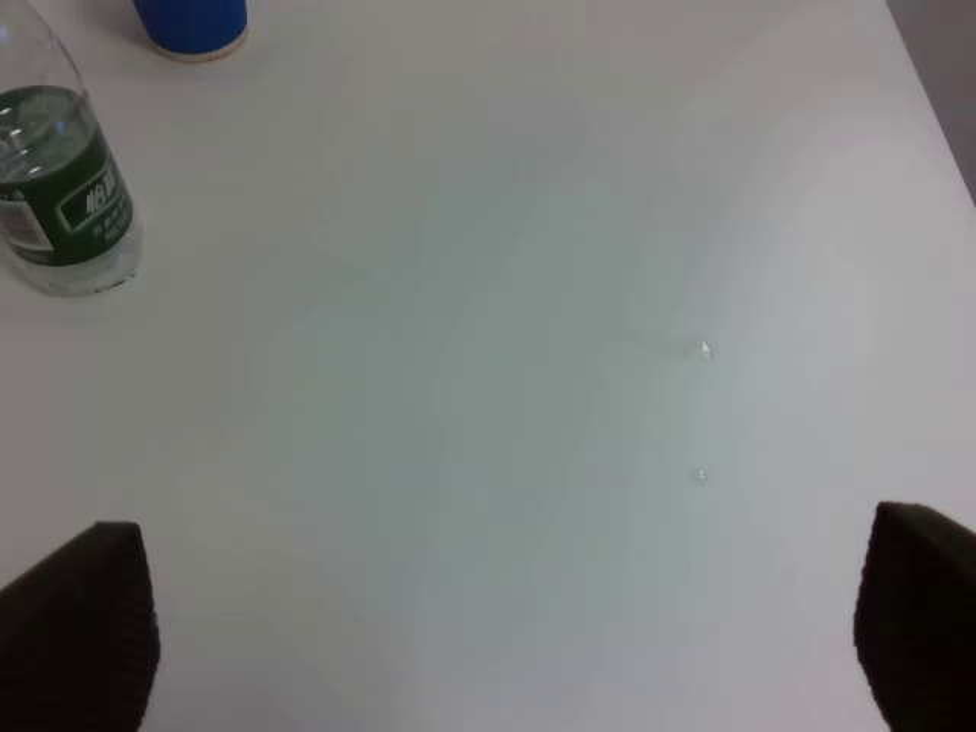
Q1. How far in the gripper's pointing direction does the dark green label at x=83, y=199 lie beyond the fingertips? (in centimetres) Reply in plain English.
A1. Counting only the direction the gripper points, the dark green label at x=83, y=199 is ahead of the jaw tips by 29.5 centimetres.

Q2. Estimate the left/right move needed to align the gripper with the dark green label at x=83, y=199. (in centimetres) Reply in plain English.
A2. For the fingers to line up with the dark green label at x=83, y=199, the hand should shift 17.4 centimetres to the left.

